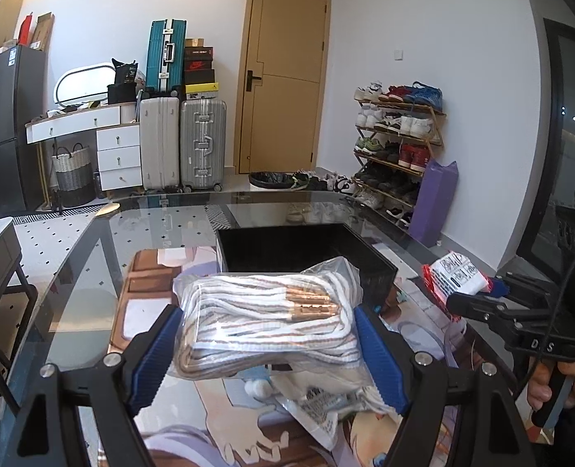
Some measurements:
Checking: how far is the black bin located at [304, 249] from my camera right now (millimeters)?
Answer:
roughly 338 millimeters
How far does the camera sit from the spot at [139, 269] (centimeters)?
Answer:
roughly 30.8 centimeters
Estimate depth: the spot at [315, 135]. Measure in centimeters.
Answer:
roughly 266.4 centimeters
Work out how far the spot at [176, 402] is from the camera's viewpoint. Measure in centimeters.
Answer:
roughly 16.0 centimeters
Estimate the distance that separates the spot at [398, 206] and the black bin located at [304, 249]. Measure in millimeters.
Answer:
roughly 1645 millimeters
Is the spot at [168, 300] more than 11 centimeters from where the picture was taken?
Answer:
yes
